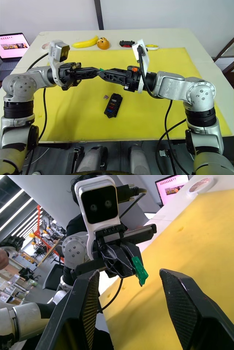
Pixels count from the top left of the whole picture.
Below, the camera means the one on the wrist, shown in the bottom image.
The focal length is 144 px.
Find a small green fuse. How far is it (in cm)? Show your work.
Position in the image: (139, 270)
Opposite edges: (134, 256), (145, 281)
Size in pixels = sqrt((145 - 134)^2 + (281 - 256)^2) = 27 px
Physical size ≈ 2.2 cm
Distance = focal length * physical size / size in pixels = 144 * 2.2 / 27 = 11.7 cm
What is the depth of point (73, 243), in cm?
25.4
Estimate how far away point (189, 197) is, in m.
0.53
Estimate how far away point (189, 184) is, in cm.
61.1
